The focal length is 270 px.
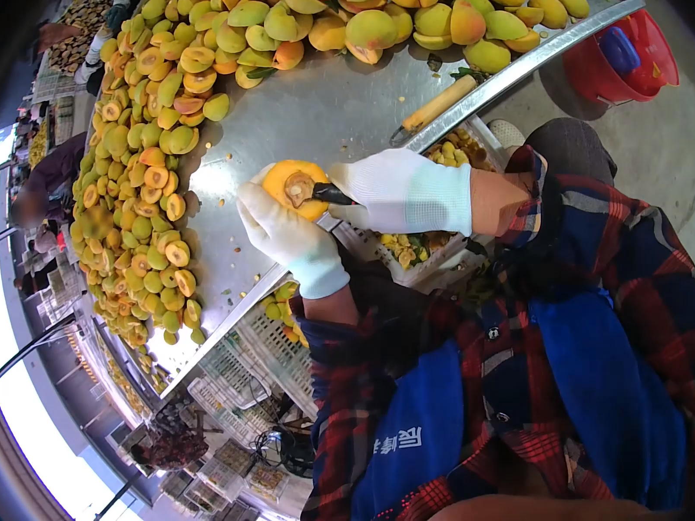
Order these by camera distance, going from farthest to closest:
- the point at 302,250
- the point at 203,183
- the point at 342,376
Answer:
the point at 203,183, the point at 342,376, the point at 302,250

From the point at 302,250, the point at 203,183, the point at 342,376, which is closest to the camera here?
the point at 302,250

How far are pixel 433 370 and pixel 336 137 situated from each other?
328mm

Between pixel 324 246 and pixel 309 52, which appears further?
pixel 309 52

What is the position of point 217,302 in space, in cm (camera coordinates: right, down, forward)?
(-32.1, 10.2, 59.9)

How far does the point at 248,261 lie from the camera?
0.506 metres

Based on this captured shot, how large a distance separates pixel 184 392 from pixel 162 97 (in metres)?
2.333

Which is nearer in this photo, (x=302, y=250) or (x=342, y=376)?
(x=302, y=250)

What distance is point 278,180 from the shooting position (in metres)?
0.249

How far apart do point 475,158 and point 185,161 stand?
0.625m

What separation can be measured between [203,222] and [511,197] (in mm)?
568

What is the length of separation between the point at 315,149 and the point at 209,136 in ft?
0.824

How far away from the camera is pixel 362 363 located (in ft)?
1.015

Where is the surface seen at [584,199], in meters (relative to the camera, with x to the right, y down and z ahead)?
(0.193, -0.052, 0.149)

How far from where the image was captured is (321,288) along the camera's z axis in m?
0.265

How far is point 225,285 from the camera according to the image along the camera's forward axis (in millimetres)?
563

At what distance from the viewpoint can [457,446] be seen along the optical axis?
6.05 inches

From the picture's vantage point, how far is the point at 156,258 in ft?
1.793

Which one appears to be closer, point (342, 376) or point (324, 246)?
point (324, 246)

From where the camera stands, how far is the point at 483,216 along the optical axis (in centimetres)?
19.5

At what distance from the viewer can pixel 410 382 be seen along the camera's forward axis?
0.254 m

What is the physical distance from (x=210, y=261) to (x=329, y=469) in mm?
506

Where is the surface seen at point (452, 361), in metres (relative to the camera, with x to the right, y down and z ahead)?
(0.101, 0.097, 0.230)
